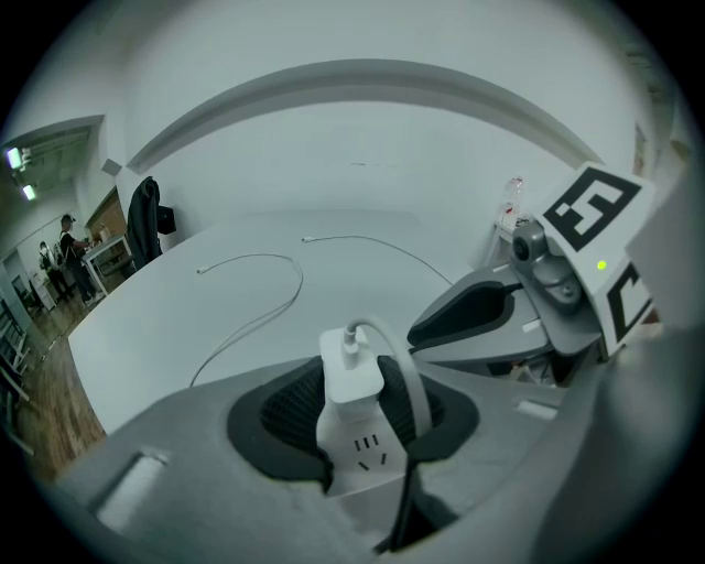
Input: Compared with the plugged-in charger at (353, 362), is pixel (362, 281) farther from the camera? (yes/no)
Output: Yes
Input: quick check: pixel (390, 140) or pixel (405, 278) closer to cam?
Output: pixel (405, 278)
Input: distance camera pixel (286, 355)
Report lengths in cm. Just the number.
Output: 17.4
